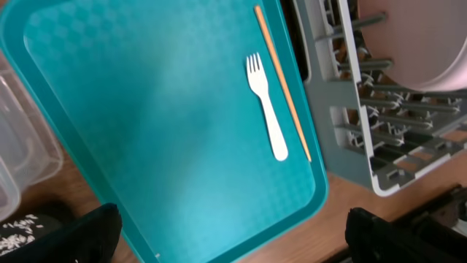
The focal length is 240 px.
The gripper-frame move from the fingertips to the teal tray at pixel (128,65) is 12.3 centimetres to the left, 2.1 centimetres up and 21.1 centimetres forward.
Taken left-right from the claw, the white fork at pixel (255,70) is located 2.9 centimetres to the right.
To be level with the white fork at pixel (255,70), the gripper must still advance 25.0 centimetres.
